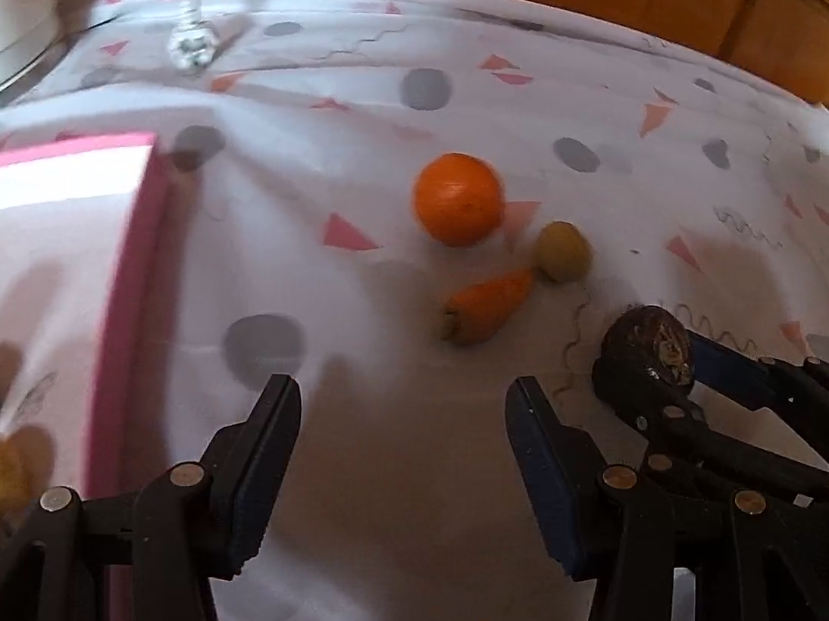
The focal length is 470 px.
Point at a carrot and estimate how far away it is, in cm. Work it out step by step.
Pixel: (474, 313)
Endpoints: (480, 283), (497, 331)
Apparent size = sqrt((497 - 480)**2 + (331 - 283)**2) = 51 px
True size ~ 1.9 cm
Distance = focal length * true size / apparent size = 470 * 1.9 / 51 = 17.5 cm
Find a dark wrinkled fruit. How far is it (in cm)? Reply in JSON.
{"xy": [647, 340], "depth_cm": 16.0}
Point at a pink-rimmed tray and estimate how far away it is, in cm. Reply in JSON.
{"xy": [16, 257], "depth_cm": 16.1}
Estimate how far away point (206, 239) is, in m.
0.182
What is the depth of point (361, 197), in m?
0.212
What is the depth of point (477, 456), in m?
0.145
